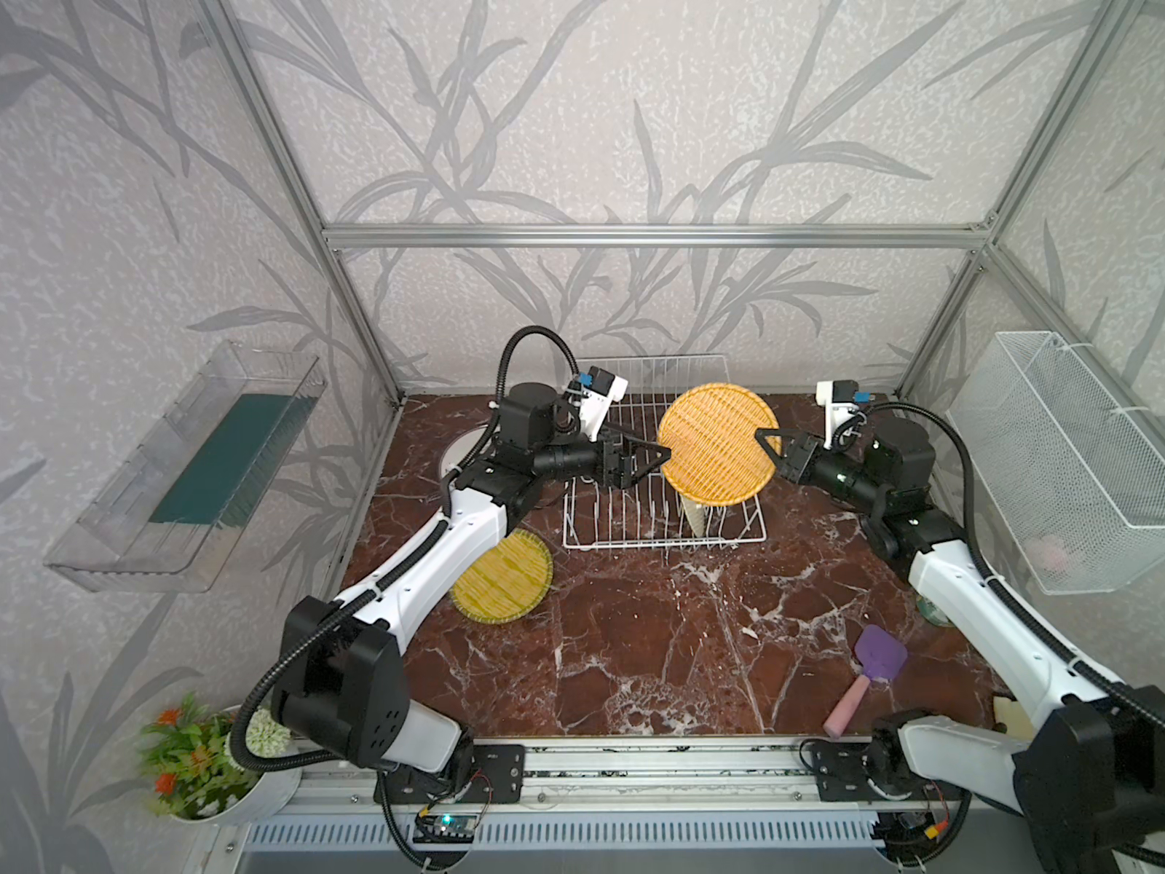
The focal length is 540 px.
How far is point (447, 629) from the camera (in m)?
0.889
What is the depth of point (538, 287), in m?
1.072
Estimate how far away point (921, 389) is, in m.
1.225
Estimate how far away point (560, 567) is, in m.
0.960
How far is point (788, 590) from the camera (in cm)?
93.5
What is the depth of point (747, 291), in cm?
108.7
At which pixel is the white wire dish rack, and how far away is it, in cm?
(656, 518), 102.8 cm
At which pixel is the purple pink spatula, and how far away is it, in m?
(878, 654), 0.856 m
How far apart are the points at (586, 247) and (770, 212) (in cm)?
34.1
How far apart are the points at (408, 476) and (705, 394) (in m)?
0.650
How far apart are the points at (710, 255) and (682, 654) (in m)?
0.720
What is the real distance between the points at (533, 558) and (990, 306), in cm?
96.7
